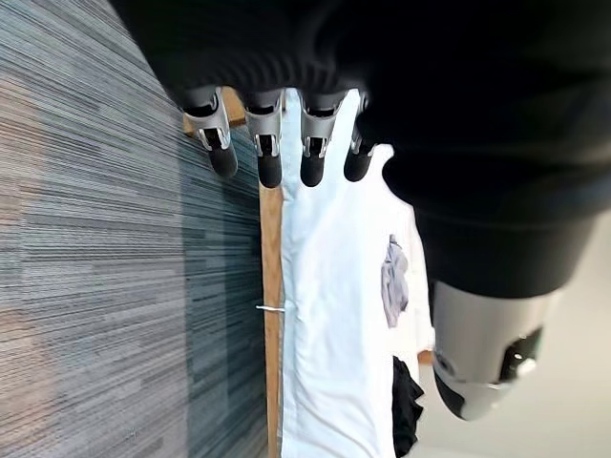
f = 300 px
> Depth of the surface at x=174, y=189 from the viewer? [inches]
It's 34.5 inches away.
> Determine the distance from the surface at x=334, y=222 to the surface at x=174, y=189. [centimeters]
Around 49.4 centimeters.
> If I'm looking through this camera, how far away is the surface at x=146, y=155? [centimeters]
79.3 centimeters from the camera.
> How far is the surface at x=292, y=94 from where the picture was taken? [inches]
30.2 inches, roughly.
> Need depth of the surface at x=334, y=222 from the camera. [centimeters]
It's about 72.0 centimeters away.
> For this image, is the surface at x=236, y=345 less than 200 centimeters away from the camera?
yes
